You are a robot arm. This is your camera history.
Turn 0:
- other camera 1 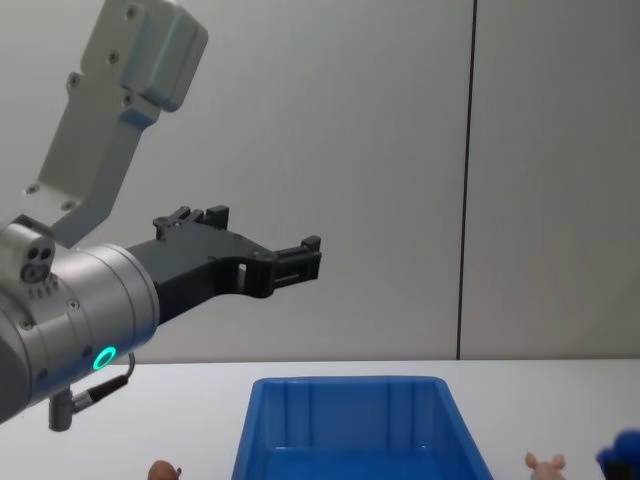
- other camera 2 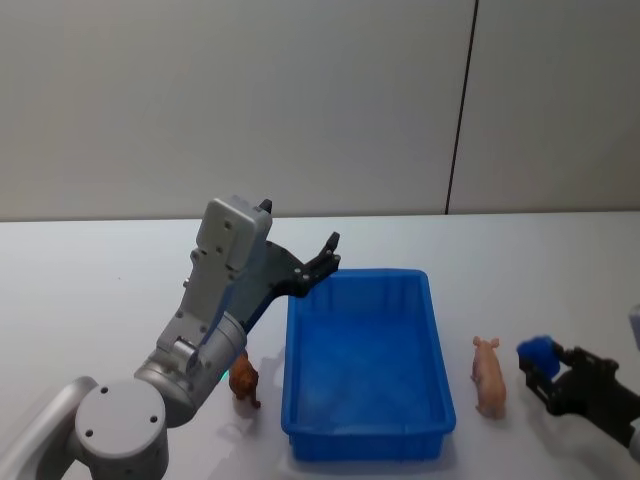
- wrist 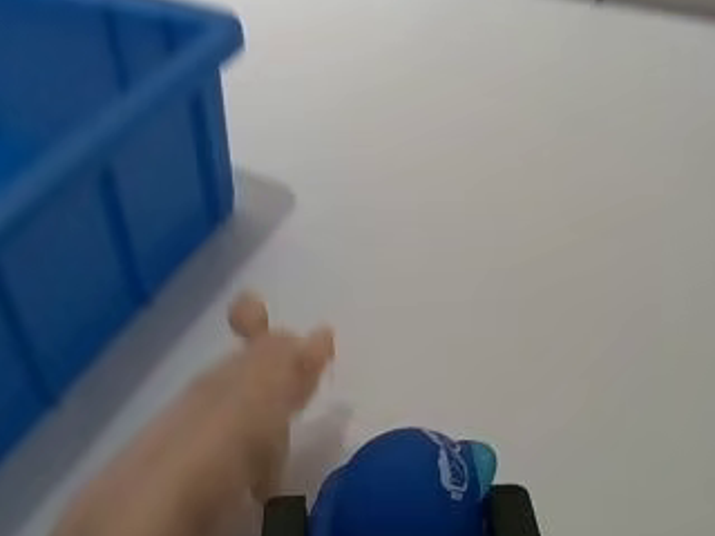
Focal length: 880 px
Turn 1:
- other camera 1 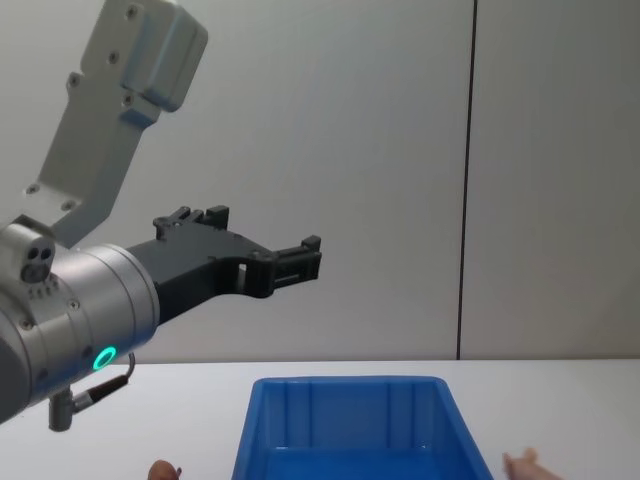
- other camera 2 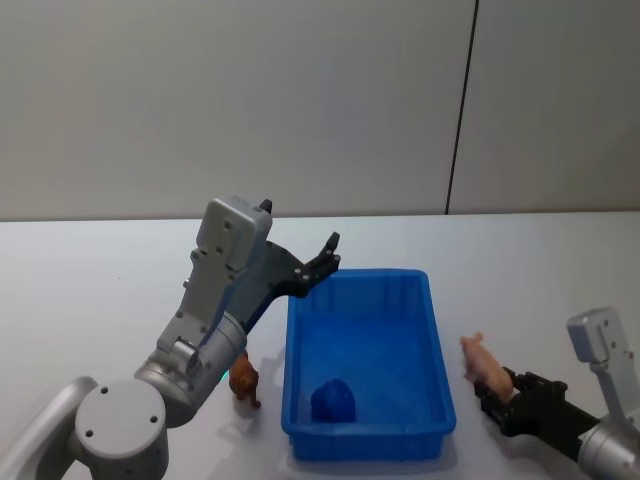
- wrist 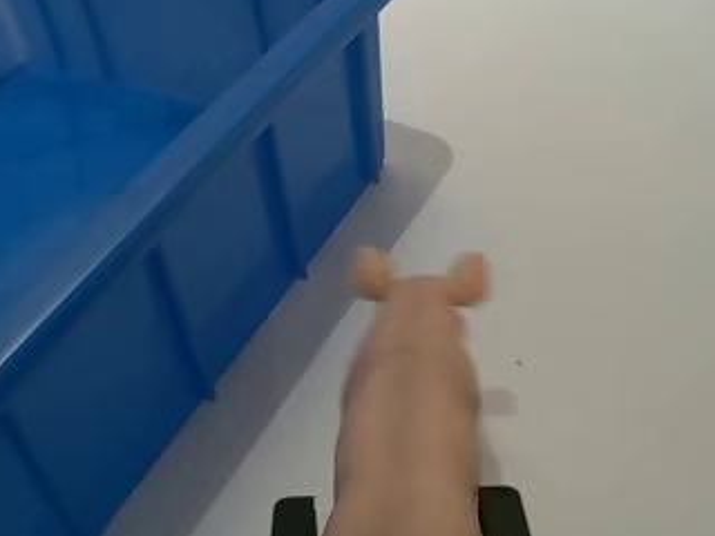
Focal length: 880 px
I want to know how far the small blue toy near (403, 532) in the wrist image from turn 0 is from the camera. 15.3 cm.
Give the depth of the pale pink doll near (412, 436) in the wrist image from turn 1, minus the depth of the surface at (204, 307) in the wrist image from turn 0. -12.3 cm.
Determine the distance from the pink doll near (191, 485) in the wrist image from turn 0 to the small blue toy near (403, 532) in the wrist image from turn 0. 5.0 cm.
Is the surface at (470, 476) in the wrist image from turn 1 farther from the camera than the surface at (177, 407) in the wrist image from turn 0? No.
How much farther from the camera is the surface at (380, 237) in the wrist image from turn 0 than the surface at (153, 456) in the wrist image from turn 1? 10.4 cm.
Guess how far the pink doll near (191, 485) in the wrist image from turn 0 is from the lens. 18.1 cm.
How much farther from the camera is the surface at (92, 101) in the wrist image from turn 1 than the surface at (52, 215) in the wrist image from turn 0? 9.8 cm.
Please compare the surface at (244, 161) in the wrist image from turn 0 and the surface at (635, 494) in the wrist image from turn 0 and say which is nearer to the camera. The surface at (635, 494) in the wrist image from turn 0.
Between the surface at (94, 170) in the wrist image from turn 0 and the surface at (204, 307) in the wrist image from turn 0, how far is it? 6.8 cm.
